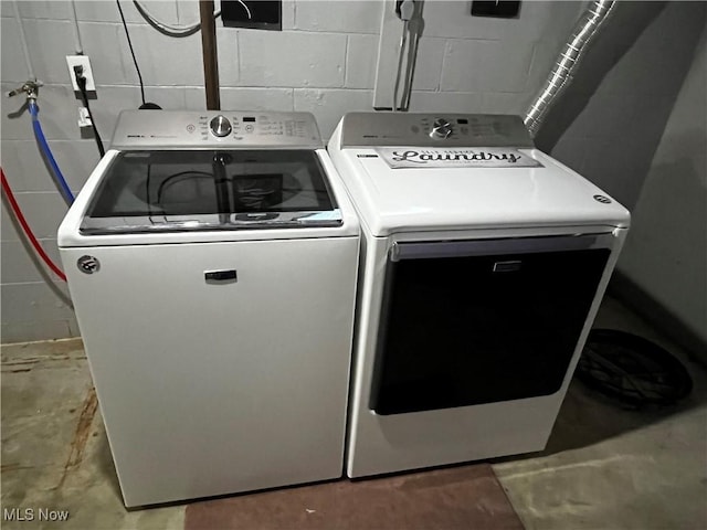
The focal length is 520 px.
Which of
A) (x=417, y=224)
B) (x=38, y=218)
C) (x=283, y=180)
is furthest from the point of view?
(x=38, y=218)

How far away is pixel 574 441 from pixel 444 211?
1119mm

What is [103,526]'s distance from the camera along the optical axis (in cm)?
144

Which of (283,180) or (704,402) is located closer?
(283,180)

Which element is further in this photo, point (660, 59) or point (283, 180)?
point (660, 59)

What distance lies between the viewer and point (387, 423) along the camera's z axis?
1.49 metres

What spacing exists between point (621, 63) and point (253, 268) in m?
1.71

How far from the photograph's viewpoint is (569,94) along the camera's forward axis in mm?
2014

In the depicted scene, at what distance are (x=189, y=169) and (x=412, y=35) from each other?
0.88m

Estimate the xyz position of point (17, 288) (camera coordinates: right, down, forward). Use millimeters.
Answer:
(-1262, 89, 1936)

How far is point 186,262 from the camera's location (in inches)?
44.3

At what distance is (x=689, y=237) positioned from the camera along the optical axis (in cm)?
225

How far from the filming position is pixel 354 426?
1487 mm

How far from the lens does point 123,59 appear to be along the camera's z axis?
160 cm

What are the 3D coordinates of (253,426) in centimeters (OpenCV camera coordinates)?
(-28, 45, 142)

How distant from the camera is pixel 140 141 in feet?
4.80

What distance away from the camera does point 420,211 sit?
3.91ft

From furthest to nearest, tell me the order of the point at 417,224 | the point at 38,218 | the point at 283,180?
the point at 38,218
the point at 283,180
the point at 417,224

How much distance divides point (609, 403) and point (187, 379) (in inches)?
62.1

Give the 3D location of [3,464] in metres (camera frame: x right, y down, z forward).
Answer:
(-1.08, 0.62, 1.59)

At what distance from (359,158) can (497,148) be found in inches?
18.8

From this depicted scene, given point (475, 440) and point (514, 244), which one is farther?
point (475, 440)

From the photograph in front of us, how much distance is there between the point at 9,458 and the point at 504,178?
172cm
